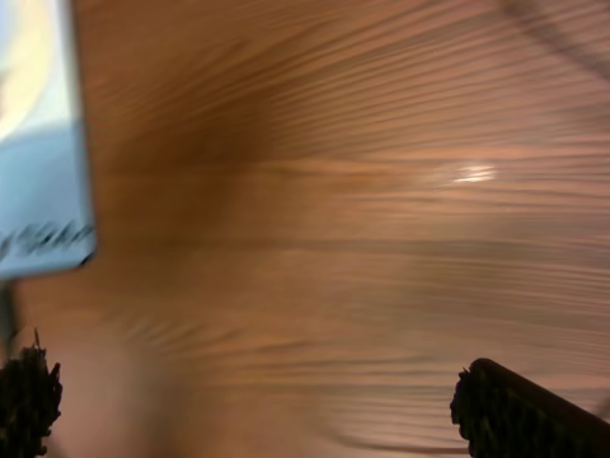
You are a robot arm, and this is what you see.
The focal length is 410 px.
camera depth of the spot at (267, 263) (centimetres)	39.2
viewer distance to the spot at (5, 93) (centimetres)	14.1
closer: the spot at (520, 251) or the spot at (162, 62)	spot at (520, 251)
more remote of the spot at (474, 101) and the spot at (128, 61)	spot at (128, 61)
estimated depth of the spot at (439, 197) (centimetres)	33.3
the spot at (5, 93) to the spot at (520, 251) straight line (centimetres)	32.3
